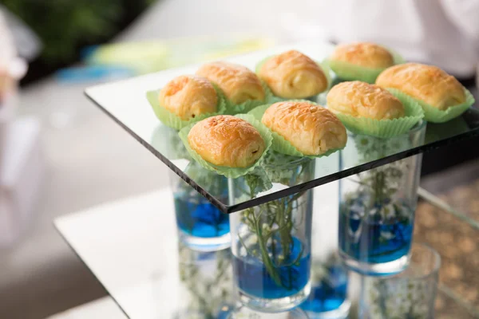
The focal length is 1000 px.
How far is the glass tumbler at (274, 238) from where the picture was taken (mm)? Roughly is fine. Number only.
832
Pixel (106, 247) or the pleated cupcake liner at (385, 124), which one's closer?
pleated cupcake liner at (385, 124)
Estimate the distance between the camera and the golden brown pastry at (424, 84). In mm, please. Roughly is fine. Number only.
874
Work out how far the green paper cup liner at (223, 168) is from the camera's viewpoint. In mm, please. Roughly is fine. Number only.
784
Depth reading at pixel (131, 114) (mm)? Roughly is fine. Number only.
905
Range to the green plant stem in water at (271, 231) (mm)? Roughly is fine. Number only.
827
